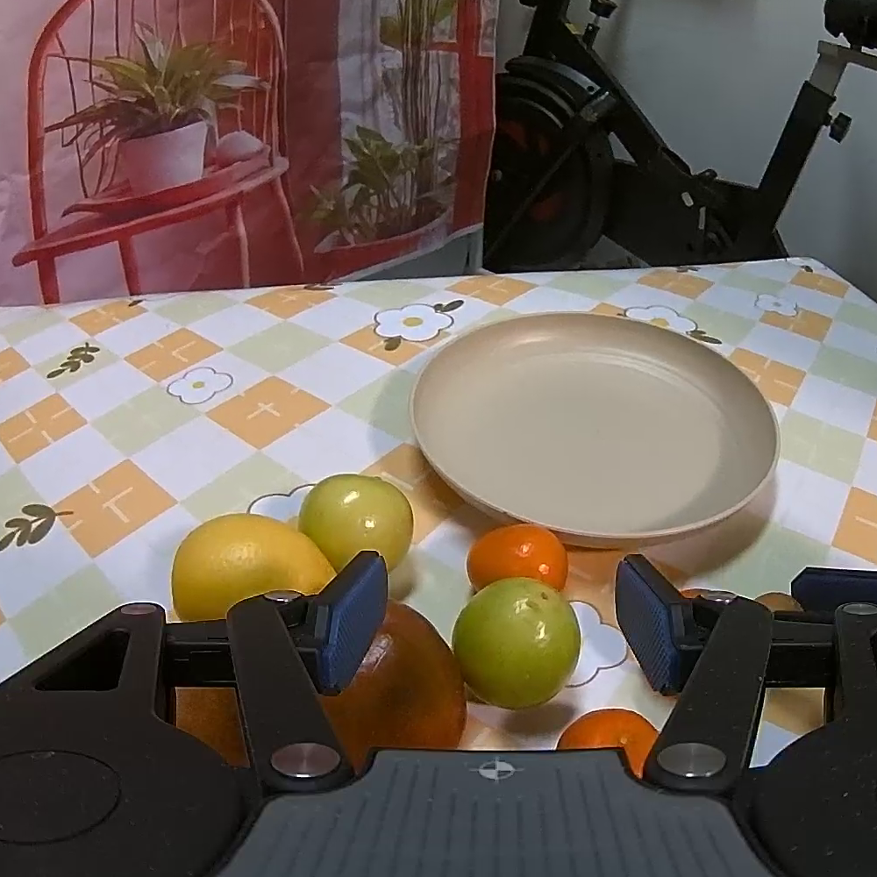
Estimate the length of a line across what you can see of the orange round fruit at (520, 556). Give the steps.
Real size ≈ 3.9 cm
Opposite edges: (467, 556), (566, 556)
Size in the image = 566 − 467 = 99 px
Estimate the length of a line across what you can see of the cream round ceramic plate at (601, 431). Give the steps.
Real size ≈ 19.1 cm
Opposite edges: (410, 405), (777, 455)
Size in the image = √((777 − 410)² + (455 − 405)²) = 370 px
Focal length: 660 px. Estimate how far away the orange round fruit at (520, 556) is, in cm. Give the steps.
Depth = focal length × real size ÷ size in the image = 660 × 3.9 ÷ 99 = 26.0 cm
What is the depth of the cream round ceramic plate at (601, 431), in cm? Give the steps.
Depth = focal length × real size ÷ size in the image = 660 × 19.1 ÷ 370 = 34.1 cm
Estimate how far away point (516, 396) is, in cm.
37.9
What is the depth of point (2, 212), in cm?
61.1
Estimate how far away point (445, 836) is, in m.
0.050
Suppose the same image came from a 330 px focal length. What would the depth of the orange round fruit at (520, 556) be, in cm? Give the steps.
Depth = focal length × real size ÷ size in the image = 330 × 3.9 ÷ 99 = 13.0 cm
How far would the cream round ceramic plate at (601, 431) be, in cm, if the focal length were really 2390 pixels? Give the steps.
Depth = focal length × real size ÷ size in the image = 2390 × 19.1 ÷ 370 = 123.4 cm
